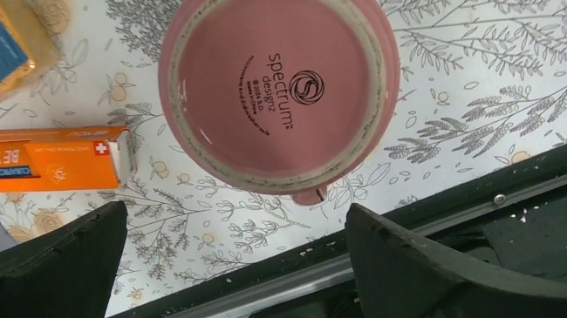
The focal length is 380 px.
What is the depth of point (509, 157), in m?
0.239
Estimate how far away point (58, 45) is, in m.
0.254
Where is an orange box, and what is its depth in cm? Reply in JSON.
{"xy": [69, 159], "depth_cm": 24.9}
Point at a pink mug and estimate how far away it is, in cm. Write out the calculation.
Location: (279, 69)
Opposite edges: (170, 22), (387, 125)
Apparent span = √((387 − 170)² + (125 − 22)²) = 240 px
Physical span ≈ 8.2 cm
Depth = focal length × physical span / apparent span = 380 × 8.2 / 240 = 13.0 cm
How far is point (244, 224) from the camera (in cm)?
28.9
